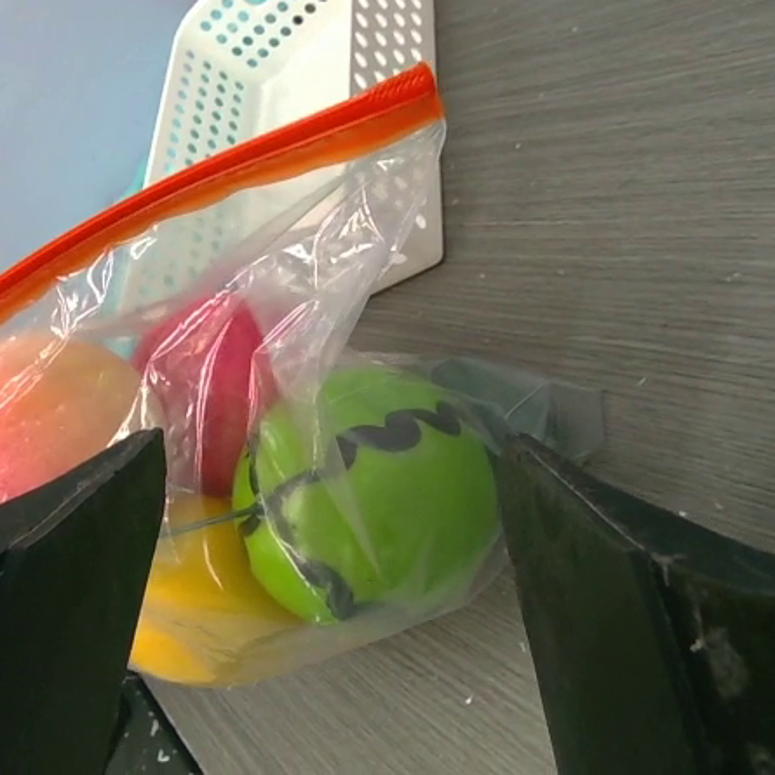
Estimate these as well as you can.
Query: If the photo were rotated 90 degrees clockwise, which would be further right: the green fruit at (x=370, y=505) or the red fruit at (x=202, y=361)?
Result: The red fruit.
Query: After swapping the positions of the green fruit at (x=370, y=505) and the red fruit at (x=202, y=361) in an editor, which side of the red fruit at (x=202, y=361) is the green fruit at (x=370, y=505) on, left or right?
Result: Left.
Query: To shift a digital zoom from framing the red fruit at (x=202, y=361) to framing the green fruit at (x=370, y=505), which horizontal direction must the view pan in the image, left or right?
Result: Right.
